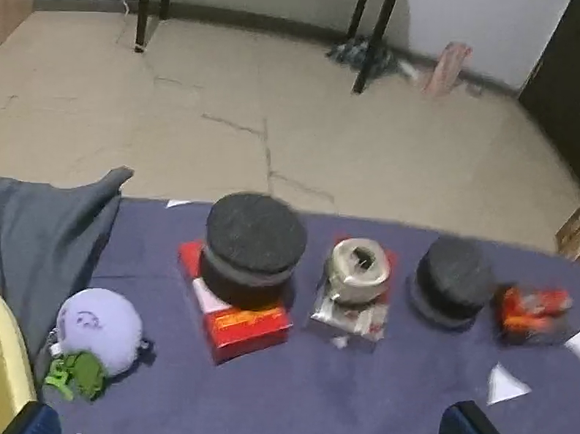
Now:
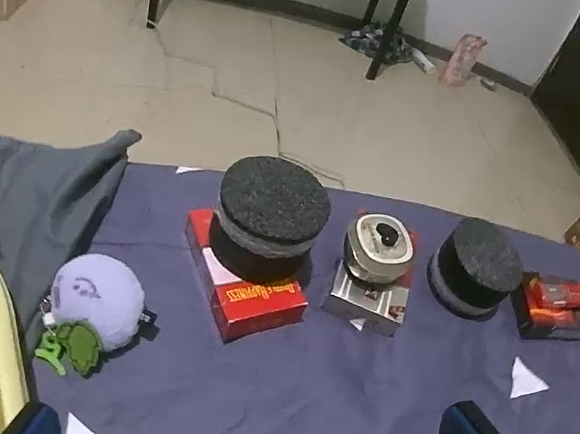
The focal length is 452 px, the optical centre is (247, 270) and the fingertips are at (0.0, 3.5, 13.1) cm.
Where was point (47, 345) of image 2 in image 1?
[55, 373]
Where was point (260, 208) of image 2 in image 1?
[243, 241]
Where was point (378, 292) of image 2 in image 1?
[358, 311]
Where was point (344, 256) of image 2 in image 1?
[324, 280]
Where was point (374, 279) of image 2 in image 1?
[353, 300]
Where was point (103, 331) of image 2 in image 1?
[105, 358]
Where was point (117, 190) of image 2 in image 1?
[113, 226]
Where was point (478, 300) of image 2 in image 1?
[455, 313]
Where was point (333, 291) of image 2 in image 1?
[315, 313]
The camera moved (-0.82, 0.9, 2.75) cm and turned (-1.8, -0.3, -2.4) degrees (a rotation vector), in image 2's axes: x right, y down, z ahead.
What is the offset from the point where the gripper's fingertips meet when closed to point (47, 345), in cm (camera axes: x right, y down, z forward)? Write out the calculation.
Same point in image 1: (55, 373)
Lens distortion: too large to triangulate
Estimated depth ≈ 25.3 cm
Right of the camera ≈ -12.2 cm
Down from the camera ≈ 4.6 cm
From the fingertips = (right, down, depth) − fingertips = (-12.2, 4.6, 25.3) − (0.0, 3.5, 13.1) = (-12.2, 1.1, 12.2) cm
Is that point where the fingertips would close? no
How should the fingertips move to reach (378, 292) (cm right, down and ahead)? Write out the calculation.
Same point in image 1: (358, 311)
Lens distortion: too large to triangulate
Estimated depth ≈ 30.4 cm
Right of the camera ≈ 9.1 cm
Down from the camera ≈ 1.6 cm
From the fingertips = (right, down, depth) − fingertips = (9.1, 1.6, 30.4) − (0.0, 3.5, 13.1) = (9.1, -1.9, 17.3) cm
Is that point where the fingertips would close? no
